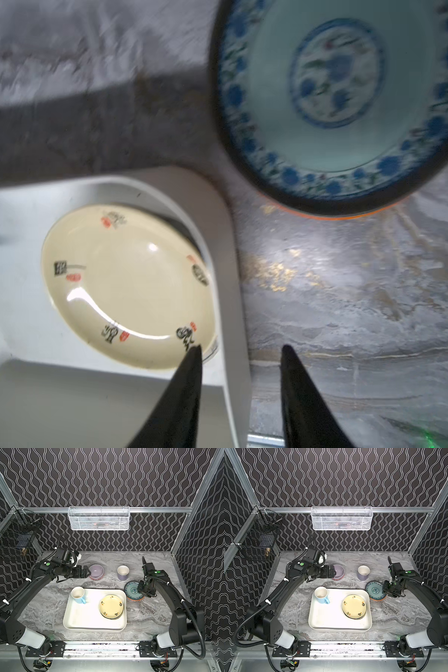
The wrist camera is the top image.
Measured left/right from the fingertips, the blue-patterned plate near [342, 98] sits 6.5 centimetres to the right.
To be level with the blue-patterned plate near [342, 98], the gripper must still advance 10.7 centimetres.
